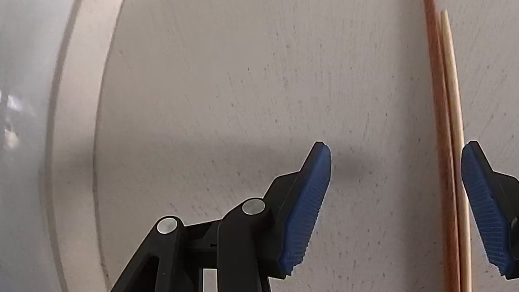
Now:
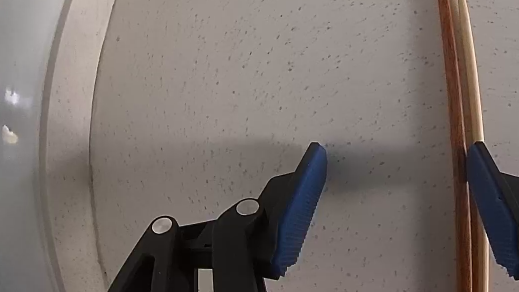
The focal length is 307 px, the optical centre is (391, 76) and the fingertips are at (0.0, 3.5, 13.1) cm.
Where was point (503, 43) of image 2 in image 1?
[487, 58]
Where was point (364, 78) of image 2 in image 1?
[354, 93]
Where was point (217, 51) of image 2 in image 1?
[216, 66]
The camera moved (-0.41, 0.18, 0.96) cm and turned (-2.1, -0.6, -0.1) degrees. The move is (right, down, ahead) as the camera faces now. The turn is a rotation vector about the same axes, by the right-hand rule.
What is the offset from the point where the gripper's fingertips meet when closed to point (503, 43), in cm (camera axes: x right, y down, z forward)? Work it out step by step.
In image 1: (487, 58)
Lens distortion: too large to triangulate
Depth ≈ 14.6 cm
Right of the camera ≈ 5.6 cm
Down from the camera ≈ -1.7 cm
From the fingertips = (right, down, depth) − fingertips = (5.6, -1.7, 14.6) − (0.0, 3.5, 13.1) = (5.6, -5.2, 1.5) cm
Would the fingertips close on that exact spot? no
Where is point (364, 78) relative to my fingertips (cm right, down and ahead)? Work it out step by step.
In image 1: (354, 93)
Lens distortion: small
With the camera's turn undone = (354, 93) rotated by (2.1, 0.6, 0.1) degrees = (357, 82)
Shift in x = 357 − 364 = -7 px, too small to triangulate
Depth ≈ 13.7 cm
Right of the camera = (x − centre x) × depth / focal length = (364 − 391) × 13.7 / 307 = -1.2 cm
Down from the camera = (y − centre y) × depth / focal length = (78 − 76) × 13.7 / 307 = 0.1 cm
From the fingertips = (right, down, depth) − fingertips = (-1.2, 0.1, 13.7) − (0.0, 3.5, 13.1) = (-1.2, -3.4, 0.6) cm
Would the fingertips close on that exact spot? no
